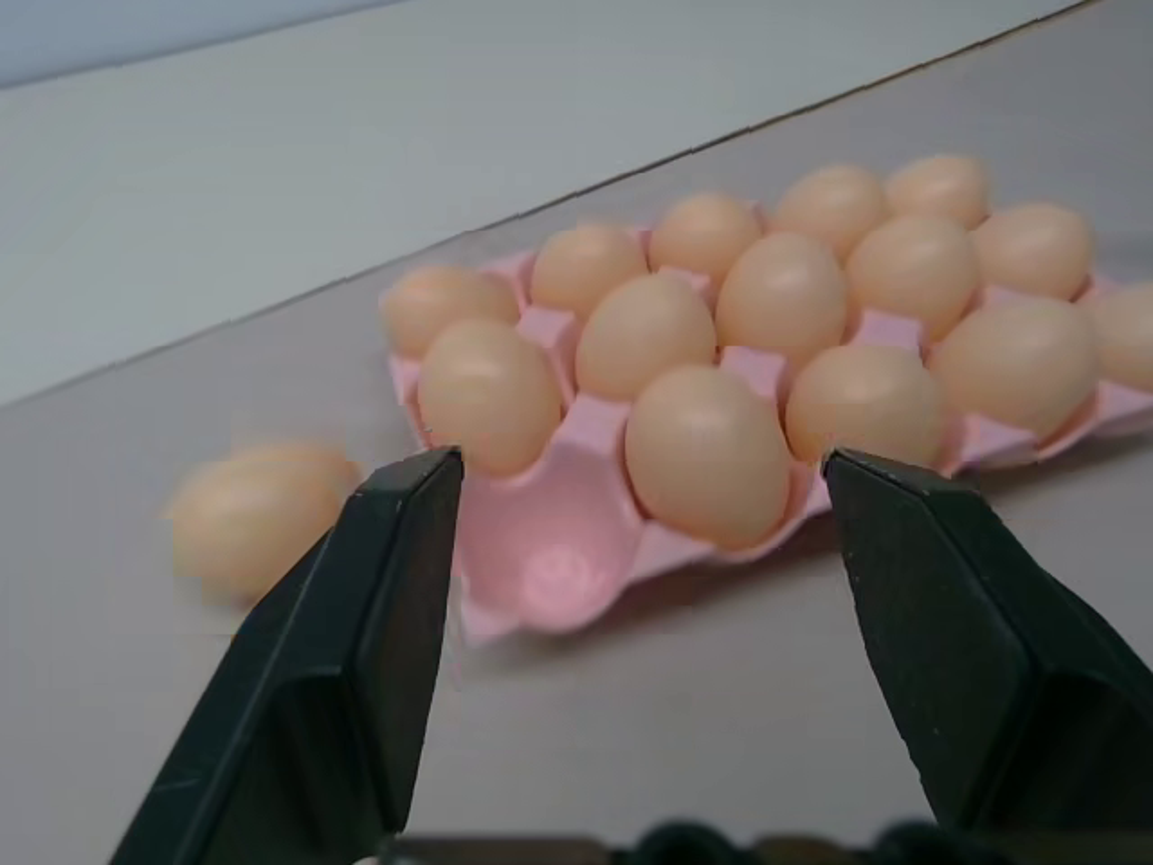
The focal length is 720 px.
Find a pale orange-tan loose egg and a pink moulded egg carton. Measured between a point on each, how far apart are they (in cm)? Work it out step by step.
Pale orange-tan loose egg: pixel (260, 512), depth ≈ 16.7 cm
Pink moulded egg carton: pixel (539, 572), depth ≈ 17.5 cm
Gap across the image ≈ 6.7 cm
Depth gap = 17.5 - 16.7 = 0.8 cm
Total distance = √(gap across the image² + depth gap²) = √(6.7² + 0.8²) = 6.7 cm
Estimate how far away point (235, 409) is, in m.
0.230
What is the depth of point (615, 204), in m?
0.320
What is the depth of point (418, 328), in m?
0.204
